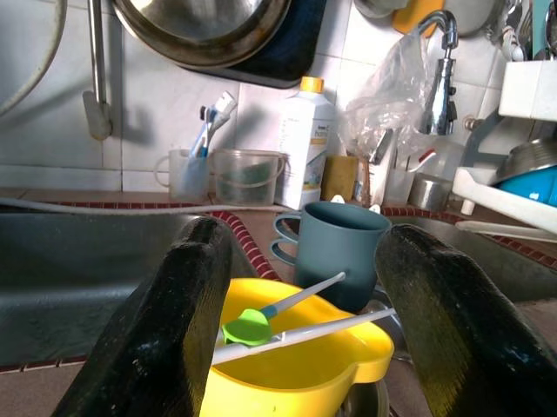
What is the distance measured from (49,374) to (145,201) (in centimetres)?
37.2

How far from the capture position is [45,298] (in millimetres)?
522

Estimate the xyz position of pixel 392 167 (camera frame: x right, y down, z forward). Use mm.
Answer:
(230, -83, 720)

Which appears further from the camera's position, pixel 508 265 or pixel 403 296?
pixel 508 265

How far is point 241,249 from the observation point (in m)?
0.48

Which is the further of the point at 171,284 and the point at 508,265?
the point at 508,265

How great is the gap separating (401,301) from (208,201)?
1.728ft

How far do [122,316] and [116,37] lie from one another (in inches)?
23.20

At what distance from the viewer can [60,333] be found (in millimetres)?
486

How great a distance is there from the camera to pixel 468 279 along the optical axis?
68mm

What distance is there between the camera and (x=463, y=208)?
0.76 m

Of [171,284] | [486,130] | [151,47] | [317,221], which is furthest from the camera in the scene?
[486,130]

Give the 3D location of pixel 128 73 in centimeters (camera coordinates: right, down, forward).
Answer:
(-24.0, -21.3, 55.4)

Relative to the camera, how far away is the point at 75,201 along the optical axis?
533mm

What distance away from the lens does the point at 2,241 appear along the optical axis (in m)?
0.49

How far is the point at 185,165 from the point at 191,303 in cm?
53.3

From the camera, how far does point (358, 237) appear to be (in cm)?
29.6

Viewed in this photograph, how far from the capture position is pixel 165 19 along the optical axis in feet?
1.61

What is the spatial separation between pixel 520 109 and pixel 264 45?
0.49 meters

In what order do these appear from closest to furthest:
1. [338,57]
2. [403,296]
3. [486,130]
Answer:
[403,296]
[338,57]
[486,130]

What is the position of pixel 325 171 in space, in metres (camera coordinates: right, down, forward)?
(0.093, -0.073, 0.711)

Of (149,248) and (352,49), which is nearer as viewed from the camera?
(149,248)

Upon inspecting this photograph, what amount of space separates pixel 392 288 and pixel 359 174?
661mm
